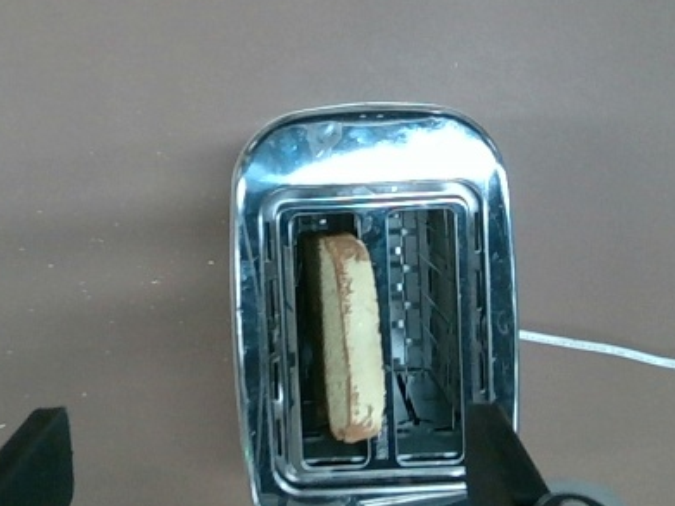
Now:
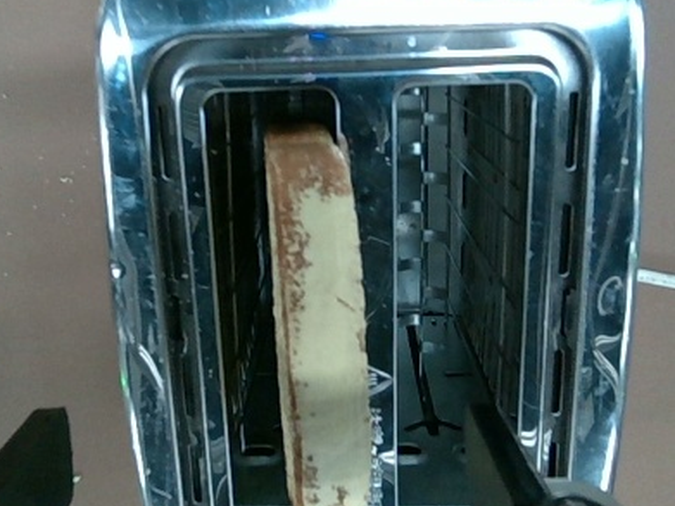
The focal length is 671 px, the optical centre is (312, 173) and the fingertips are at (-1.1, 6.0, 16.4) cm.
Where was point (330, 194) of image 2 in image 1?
[360, 260]
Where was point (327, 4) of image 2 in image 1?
[352, 171]
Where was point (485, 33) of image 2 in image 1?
[430, 184]
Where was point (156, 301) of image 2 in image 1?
[262, 327]
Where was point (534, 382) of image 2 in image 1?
[469, 369]
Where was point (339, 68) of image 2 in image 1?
[358, 202]
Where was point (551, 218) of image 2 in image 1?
[470, 277]
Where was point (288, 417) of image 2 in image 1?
[343, 369]
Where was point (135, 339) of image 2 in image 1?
[248, 351]
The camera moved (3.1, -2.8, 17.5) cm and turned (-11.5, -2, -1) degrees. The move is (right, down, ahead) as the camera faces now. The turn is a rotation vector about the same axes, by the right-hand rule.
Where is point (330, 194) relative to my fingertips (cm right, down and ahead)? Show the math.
In image 1: (360, 260)
Lens distortion: small
With the camera's turn undone = (360, 260) rotated by (11.5, 2, 1) degrees = (383, 126)
Parallax in y = 126 - 194 = -68 px
Pixels from centre = 126 - 173 = -47 px
Depth = (focal length · move down - pixels from centre · move ahead) / parallax = (671 · (-2.8) - (-47) · 17.5) / (-68) = (-1878.8 - (-822.5)) / (-68) = -1056.3 / (-68) = 15.5 cm
Right of the camera = (x - centre x) · depth / focal length = (330 - 312) · 15.5 / 671 = 0.4 cm
Down from the camera = (y - centre y) · depth / focal length = (194 - 173) · 15.5 / 671 = 0.5 cm
From the fingertips = (right, down, depth) - fingertips = (0.4, 0.5, 15.5) - (-1.1, 6.0, 16.4) = (1.5, -5.5, -0.9) cm
If I closed now, would that point be between the fingertips? no
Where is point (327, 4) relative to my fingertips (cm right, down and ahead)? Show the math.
In image 1: (352, 171)
Lens distortion: small
With the camera's turn undone = (352, 171) rotated by (11.5, 2, 1) degrees = (378, 35)
Parallax in x = 378 - 327 = 51 px
Pixels from centre = 378 - 312 = 66 px
Depth = (focal length · move right - pixels from centre · move ahead) / parallax = (671 · 3.1 - 66 · 17.5) / 51 = (2080.1 - 1155) / 51 = 925.1 / 51 = 18.1 cm
Right of the camera = (x - centre x) · depth / focal length = (327 - 312) · 18.1 / 671 = 0.4 cm
Down from the camera = (y - centre y) · depth / focal length = (4 - 173) · 18.1 / 671 = -4.6 cm
From the fingertips = (right, down, depth) - fingertips = (0.4, -4.6, 18.1) - (-1.1, 6.0, 16.4) = (1.5, -10.6, 1.7) cm
If I closed now, would that point be between the fingertips? no
